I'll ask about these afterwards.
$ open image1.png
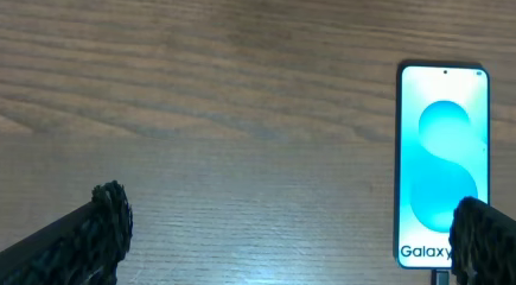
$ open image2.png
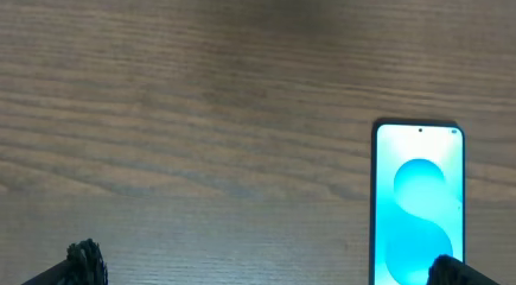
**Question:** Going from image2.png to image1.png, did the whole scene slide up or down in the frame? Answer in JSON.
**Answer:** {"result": "up"}

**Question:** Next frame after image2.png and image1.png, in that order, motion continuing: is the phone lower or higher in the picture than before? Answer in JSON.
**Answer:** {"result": "higher"}

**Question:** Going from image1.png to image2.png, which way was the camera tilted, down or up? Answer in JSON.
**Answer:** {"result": "up"}

